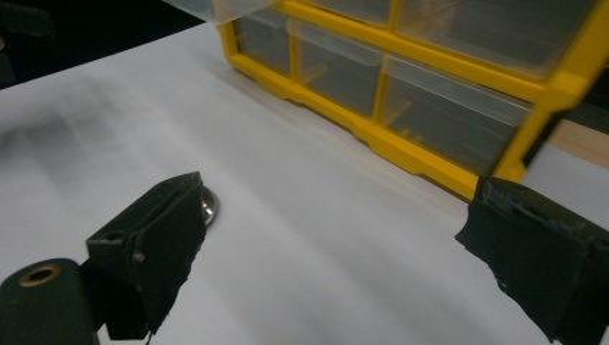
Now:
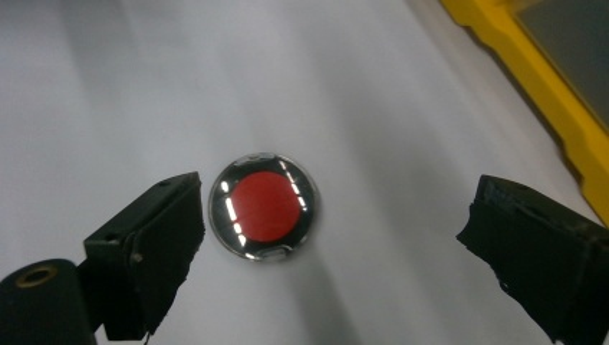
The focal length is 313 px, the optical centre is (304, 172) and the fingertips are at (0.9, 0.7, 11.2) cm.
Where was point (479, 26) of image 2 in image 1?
[291, 95]
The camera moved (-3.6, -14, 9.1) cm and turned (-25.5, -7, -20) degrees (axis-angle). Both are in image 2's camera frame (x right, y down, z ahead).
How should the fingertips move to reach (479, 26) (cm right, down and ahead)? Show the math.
Same point in image 1: (291, 95)
Lens distortion: small
Corrected for the turn = (291, 95) rotated by (25.5, 7, 20) degrees = (394, -75)
Disparity in y = -75 - 26 = -101 px
Pixels from centre = -75 - 172 = -247 px
Depth = (focal length × move down - pixels from centre × move ahead) / disparity = (313 × (-14) - (-247) × 9.1) / (-101) = (-4382 - (-2247.7)) / (-101) = -2134.3 / (-101) = 21.1 cm
Right of the camera = (x - centre x) × depth / focal length = (479 - 304) × 21.1 / 313 = 11.8 cm
Down from the camera = (y - centre y) × depth / focal length = (26 - 172) × 21.1 / 313 = -9.8 cm
From the fingertips = (right, down, depth) - fingertips = (11.8, -9.8, 21.1) - (0.9, 0.7, 11.2) = (10.9, -10.5, 9.9) cm
Between the fingers? no
